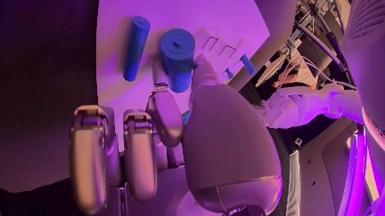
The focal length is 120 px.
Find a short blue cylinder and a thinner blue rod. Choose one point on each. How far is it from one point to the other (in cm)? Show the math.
Short blue cylinder: pixel (177, 54), depth: about 10.4 cm
Thinner blue rod: pixel (136, 48), depth: about 8.7 cm
Offset in the image plane: about 3.2 cm
Depth offset = 10.4 - 8.7 = 1.7 cm
Total distance = sqrt(offset in the image plane^2 + depth offset^2) = sqrt(3.2^2 + 1.7^2) = 3.6 cm
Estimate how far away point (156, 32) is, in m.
0.10
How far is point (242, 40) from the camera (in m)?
0.21
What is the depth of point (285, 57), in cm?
128.7
